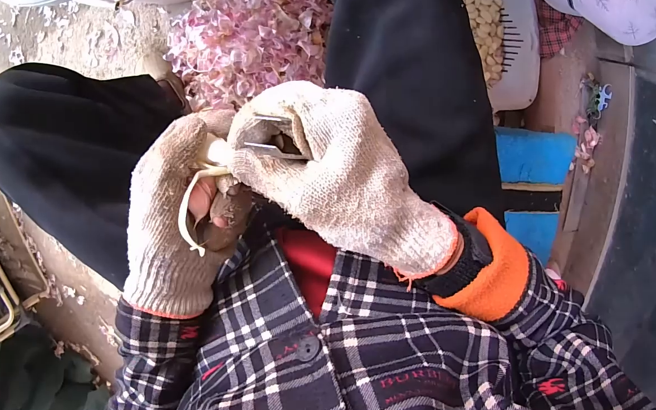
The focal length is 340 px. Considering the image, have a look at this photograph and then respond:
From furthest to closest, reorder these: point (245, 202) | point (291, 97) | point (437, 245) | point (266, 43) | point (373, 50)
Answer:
1. point (266, 43)
2. point (373, 50)
3. point (245, 202)
4. point (437, 245)
5. point (291, 97)

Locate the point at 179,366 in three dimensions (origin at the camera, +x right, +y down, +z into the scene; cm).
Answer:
(-10.7, 12.2, 21.8)

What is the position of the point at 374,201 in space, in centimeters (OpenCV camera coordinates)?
(2.3, -0.2, 17.1)

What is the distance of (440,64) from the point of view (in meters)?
0.23

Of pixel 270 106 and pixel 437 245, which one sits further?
pixel 437 245

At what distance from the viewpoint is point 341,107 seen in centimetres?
16.2

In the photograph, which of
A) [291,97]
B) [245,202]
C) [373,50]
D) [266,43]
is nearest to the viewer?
[291,97]

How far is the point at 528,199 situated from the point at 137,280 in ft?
1.77

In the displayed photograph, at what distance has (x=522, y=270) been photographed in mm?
201

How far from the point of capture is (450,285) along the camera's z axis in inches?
8.07

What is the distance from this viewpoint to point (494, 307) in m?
0.20

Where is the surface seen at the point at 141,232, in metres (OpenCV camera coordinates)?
(-0.113, 0.016, 0.187)

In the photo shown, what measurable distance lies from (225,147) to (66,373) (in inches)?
63.24

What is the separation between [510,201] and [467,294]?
366 mm

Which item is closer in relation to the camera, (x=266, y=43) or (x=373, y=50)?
(x=373, y=50)

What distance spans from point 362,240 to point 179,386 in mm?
180

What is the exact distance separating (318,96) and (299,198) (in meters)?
0.05

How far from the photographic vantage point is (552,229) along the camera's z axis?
501 mm

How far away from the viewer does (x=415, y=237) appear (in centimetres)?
18.7

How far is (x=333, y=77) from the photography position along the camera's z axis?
0.979ft

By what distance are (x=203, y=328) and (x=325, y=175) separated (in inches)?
6.27

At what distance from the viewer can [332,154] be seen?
6.46 inches
